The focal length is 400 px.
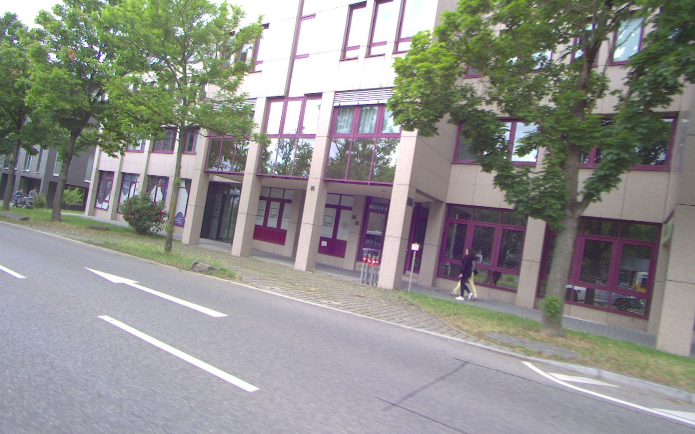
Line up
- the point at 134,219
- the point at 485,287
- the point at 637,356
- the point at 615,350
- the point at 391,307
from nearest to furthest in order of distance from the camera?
the point at 637,356 < the point at 615,350 < the point at 391,307 < the point at 485,287 < the point at 134,219

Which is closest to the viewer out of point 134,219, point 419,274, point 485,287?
point 485,287

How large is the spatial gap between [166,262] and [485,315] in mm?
8694

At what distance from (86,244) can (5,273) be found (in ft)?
23.1

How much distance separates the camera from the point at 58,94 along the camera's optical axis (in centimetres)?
1742

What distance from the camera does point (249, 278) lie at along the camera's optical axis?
10804mm

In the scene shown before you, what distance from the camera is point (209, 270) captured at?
10507 mm

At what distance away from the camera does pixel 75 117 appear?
19.7m

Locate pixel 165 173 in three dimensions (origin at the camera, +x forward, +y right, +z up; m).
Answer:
(27.35, -12.29, 2.82)

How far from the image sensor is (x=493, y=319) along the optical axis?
28.4ft

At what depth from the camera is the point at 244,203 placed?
17.3m

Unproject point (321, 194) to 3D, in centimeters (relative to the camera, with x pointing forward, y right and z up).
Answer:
(1515, -101, 81)

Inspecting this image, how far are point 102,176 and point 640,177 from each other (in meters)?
36.0

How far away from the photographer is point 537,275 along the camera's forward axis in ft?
43.3

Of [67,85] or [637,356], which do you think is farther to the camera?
[67,85]

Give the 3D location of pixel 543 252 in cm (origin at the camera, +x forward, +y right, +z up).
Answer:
(1347, 680, -119)

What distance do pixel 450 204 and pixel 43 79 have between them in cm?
1681

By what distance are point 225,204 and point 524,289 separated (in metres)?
18.1

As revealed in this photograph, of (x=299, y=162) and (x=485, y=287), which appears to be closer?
(x=485, y=287)

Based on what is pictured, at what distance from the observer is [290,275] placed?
12896mm

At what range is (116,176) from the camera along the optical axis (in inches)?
1216

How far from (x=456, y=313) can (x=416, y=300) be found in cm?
149
